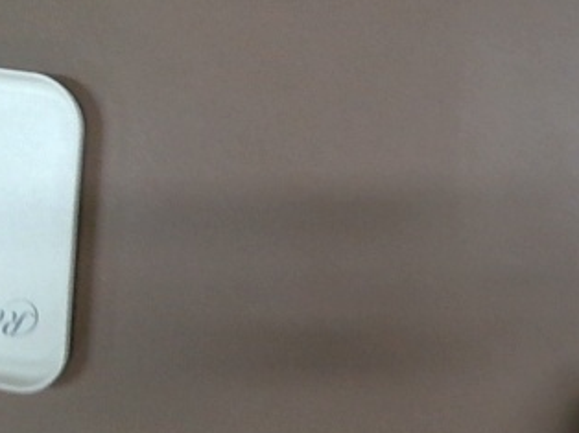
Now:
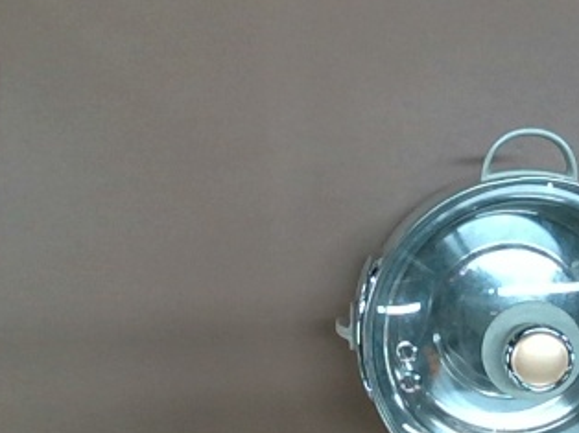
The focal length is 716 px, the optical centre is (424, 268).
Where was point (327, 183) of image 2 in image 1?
[537, 298]
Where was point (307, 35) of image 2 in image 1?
[521, 91]
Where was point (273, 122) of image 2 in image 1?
[467, 211]
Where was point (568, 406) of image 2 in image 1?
out of view
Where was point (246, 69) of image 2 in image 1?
[433, 136]
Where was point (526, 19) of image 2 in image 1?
out of view
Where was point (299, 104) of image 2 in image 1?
[505, 187]
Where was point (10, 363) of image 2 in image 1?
out of view
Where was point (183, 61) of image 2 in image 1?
[347, 123]
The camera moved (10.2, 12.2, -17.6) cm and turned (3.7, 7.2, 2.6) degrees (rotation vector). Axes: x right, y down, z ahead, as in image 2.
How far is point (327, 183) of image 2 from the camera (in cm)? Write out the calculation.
In image 1: (537, 298)
Lens distortion: small
Without the rotation = (537, 298) rotated by (-3.7, -7.2, -2.6) degrees = (449, 341)
Shift in y = 341 − 183 = 158 px
Pixels from centre = 341 − 268 = 73 px
Depth = (focal length × move down − pixels from centre × move ahead) ÷ shift = (716 × 12.2 − 73 × (-17.6)) ÷ 158 = (8735.2 − (-1284.8)) ÷ 158 = 10020 ÷ 158 = 63.4 cm
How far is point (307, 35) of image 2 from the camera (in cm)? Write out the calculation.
In image 1: (521, 91)
Lens distortion: small
Without the rotation = (521, 91) rotated by (-3.7, -7.2, -2.6) degrees = (423, 139)
Shift in x = 423 − 307 = 116 px
Pixels from centre = 423 − 424 = -1 px
Depth = (focal length × move right − pixels from centre × move ahead) ÷ shift = (716 × 10.2 − (-1) × (-17.6)) ÷ 116 = (7303.2 − 17.6) ÷ 116 = 7285.6 ÷ 116 = 62.8 cm
